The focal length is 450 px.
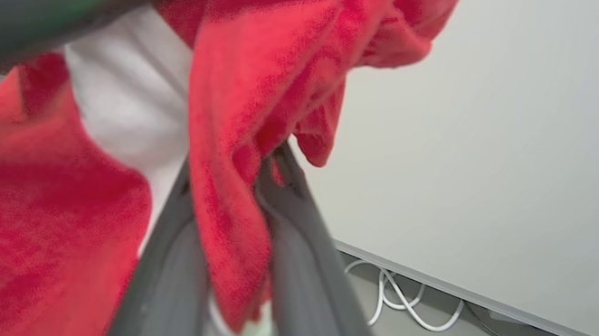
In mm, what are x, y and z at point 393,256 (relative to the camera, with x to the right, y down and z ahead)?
(153, 146, 795)

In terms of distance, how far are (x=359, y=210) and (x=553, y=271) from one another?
28.3cm

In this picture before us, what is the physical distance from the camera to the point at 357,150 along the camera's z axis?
734 mm

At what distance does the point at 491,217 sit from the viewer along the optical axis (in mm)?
686

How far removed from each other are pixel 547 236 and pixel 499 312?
0.522ft

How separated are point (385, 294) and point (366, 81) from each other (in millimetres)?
392

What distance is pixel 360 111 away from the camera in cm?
70.1

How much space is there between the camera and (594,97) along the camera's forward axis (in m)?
0.558

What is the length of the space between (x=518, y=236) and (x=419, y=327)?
0.748ft

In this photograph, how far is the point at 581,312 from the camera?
0.693 meters

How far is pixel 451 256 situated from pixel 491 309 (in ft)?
0.334

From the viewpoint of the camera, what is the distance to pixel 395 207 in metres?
0.750

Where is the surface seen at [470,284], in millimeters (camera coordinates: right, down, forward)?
(261, 178, 751)

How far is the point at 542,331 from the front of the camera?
31.17 inches

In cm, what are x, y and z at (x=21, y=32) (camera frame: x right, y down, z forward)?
(-4.6, -2.2, 6.5)

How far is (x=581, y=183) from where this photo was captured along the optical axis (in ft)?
2.006

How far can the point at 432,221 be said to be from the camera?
2.401ft

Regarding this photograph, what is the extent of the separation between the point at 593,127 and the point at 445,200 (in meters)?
0.215
